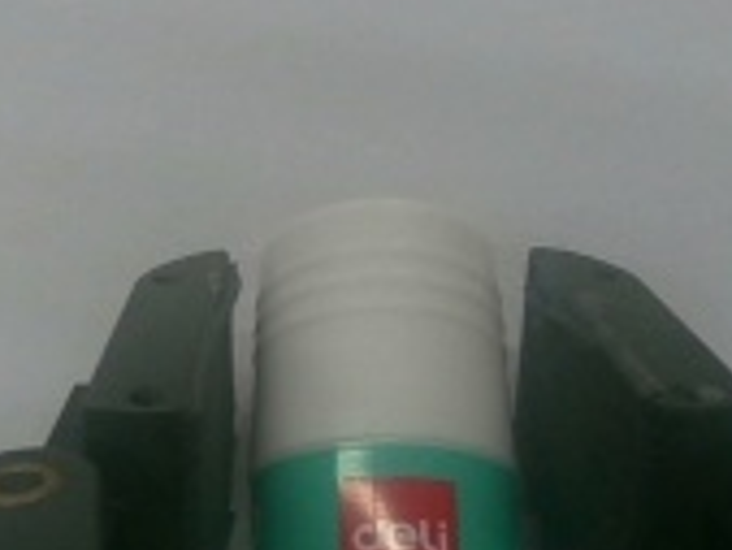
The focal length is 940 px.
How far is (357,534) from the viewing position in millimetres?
75

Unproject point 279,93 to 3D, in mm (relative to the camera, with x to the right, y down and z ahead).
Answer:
(-13, -26, 136)

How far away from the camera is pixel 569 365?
86 mm

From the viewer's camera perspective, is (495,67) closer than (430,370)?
No

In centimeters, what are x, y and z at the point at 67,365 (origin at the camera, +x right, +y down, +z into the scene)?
(-3.7, 1.1, 11.3)

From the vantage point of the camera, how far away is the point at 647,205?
13.0 centimetres

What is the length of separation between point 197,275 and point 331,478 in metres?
0.029

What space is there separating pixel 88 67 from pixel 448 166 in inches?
2.13

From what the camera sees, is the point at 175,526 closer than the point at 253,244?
Yes

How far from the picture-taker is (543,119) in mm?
136

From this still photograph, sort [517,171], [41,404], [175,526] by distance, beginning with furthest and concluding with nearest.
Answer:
[517,171], [41,404], [175,526]

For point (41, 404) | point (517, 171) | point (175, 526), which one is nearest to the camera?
point (175, 526)

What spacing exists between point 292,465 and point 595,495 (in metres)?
0.026

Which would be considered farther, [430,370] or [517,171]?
[517,171]

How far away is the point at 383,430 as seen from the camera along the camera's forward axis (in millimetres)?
79

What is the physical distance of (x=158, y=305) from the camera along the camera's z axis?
8.9 cm

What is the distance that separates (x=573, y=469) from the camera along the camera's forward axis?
0.085 meters

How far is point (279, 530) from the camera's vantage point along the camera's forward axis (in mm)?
78

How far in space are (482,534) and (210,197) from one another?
0.218 feet

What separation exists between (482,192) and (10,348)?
6.5 centimetres

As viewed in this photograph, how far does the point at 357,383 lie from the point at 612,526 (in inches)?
0.95

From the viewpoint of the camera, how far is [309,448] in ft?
0.261

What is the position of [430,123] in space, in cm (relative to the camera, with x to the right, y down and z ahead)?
(0.9, -2.1, 13.5)
